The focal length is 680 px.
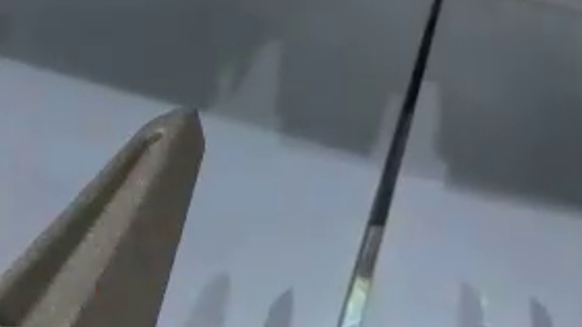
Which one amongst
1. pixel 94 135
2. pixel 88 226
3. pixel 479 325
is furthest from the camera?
pixel 94 135

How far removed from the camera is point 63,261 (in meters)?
0.090

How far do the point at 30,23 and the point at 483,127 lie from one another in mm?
252

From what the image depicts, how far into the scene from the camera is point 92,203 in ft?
0.320

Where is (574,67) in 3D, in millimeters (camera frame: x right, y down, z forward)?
(170, -58, 382)

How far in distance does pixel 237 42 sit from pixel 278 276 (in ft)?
0.490

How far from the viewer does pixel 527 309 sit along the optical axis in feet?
0.938

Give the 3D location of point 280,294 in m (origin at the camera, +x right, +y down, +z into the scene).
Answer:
(-0.003, 0.056, 0.294)

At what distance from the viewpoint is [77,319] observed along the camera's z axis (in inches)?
3.19

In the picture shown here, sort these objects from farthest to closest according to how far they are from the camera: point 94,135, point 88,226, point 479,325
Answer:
point 94,135 > point 479,325 > point 88,226

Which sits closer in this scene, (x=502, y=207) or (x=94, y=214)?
(x=94, y=214)

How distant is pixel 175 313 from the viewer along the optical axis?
289mm

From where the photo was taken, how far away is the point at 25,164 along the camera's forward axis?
0.336 m

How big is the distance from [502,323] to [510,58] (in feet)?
0.563

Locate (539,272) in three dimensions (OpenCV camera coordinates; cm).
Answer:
(11.4, 5.0, 29.7)

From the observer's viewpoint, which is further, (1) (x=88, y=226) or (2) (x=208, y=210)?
(2) (x=208, y=210)

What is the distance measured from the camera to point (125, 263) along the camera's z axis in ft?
0.307

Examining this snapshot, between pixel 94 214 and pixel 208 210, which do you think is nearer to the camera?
pixel 94 214

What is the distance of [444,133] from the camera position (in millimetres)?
349

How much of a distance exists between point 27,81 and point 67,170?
0.064 m

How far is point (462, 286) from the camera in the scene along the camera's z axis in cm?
29.4

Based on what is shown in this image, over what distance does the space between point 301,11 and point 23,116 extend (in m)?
0.160
